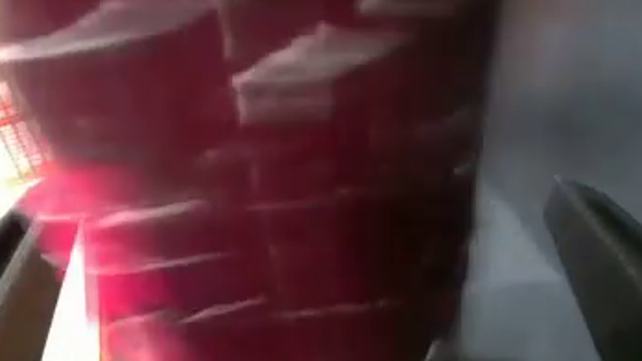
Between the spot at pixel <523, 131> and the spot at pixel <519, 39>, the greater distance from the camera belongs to the spot at pixel <519, 39>.
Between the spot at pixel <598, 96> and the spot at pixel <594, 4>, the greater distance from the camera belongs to the spot at pixel <594, 4>.
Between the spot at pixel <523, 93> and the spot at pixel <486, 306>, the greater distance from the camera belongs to the spot at pixel <523, 93>.
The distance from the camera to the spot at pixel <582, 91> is 27.7 cm.
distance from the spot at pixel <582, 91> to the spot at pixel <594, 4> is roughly 7.7 cm
